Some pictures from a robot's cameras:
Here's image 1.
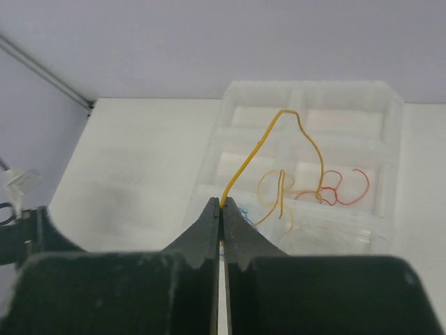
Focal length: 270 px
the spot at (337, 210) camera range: 407 millimetres
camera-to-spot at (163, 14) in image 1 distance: 460 millimetres
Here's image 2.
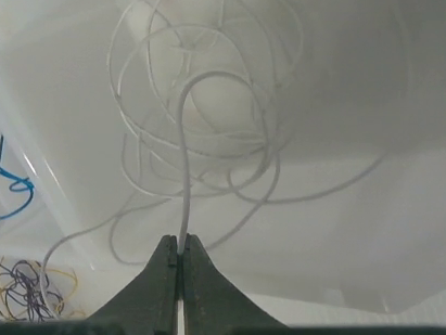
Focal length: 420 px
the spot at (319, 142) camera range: 194 millimetres
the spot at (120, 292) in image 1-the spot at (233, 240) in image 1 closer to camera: the spot at (120, 292) in image 1
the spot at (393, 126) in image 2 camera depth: 172 millimetres
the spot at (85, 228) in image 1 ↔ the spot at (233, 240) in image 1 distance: 683 millimetres
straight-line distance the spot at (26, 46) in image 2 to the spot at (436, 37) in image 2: 160 millimetres
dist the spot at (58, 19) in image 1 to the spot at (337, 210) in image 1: 635 millimetres
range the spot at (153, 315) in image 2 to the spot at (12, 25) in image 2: 153 millimetres
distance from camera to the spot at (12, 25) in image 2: 175 millimetres
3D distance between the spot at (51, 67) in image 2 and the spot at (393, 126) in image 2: 151 millimetres
